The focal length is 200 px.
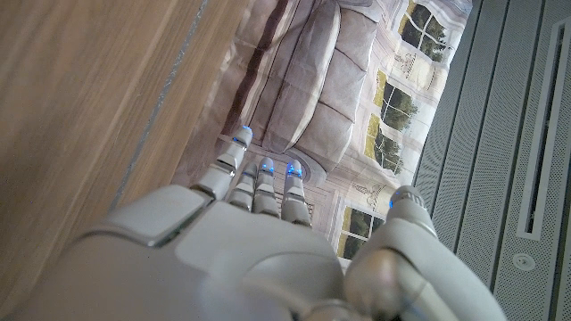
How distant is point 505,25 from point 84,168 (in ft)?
7.88

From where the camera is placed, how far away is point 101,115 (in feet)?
0.70

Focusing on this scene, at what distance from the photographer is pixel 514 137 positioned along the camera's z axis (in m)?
1.16

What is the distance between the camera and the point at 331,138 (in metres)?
0.63

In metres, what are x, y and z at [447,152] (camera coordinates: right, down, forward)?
(1.191, -0.101, 1.491)

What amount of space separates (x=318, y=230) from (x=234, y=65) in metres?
0.56

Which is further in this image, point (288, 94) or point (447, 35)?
point (447, 35)

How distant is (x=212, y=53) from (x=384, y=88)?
2.054 ft

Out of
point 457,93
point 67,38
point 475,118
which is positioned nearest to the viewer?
point 67,38

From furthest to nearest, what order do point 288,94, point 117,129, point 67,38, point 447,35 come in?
1. point 447,35
2. point 288,94
3. point 117,129
4. point 67,38

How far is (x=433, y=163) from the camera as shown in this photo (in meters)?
1.56

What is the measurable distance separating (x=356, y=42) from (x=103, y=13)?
69.8cm

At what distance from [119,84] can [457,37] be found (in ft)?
4.00

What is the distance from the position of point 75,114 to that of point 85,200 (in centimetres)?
11.1

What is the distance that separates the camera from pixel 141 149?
32.3 cm

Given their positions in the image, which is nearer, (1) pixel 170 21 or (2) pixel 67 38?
(2) pixel 67 38

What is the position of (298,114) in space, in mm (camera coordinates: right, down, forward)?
(28, -148, 600)

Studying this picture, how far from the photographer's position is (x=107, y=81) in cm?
20.2

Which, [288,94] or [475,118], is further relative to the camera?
[475,118]

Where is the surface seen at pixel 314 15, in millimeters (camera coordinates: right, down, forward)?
(86, -476, 673)

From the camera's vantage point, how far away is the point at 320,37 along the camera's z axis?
64.2 cm

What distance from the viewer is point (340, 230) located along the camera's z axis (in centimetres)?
70.2

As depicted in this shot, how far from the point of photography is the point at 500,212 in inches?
42.94
